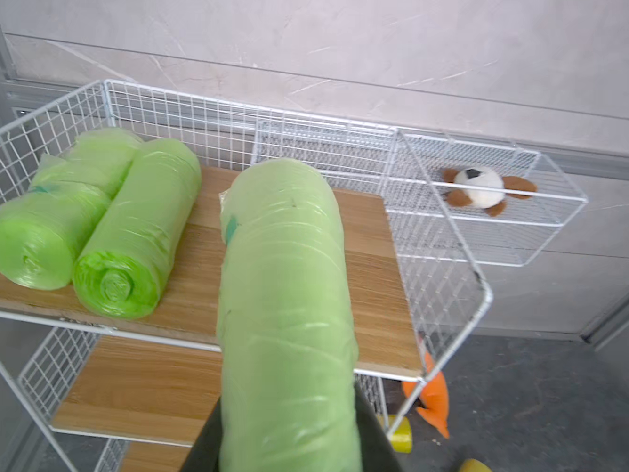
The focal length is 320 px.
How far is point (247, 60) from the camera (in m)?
0.416
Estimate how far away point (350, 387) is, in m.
0.081
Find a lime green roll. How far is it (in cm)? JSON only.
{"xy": [124, 266], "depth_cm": 16.8}
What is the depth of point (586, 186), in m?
0.552
